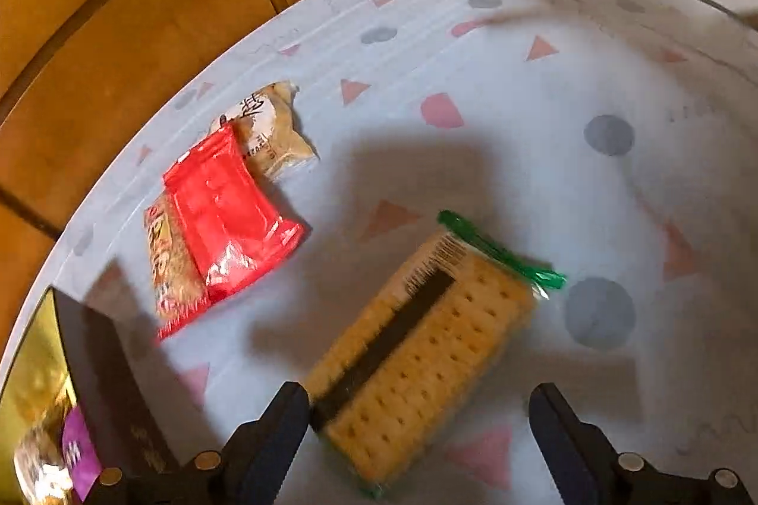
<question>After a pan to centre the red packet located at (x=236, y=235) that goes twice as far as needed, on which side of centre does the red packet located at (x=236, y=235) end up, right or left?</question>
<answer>right</answer>
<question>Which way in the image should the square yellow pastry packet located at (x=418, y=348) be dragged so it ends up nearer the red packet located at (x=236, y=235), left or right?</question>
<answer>left</answer>
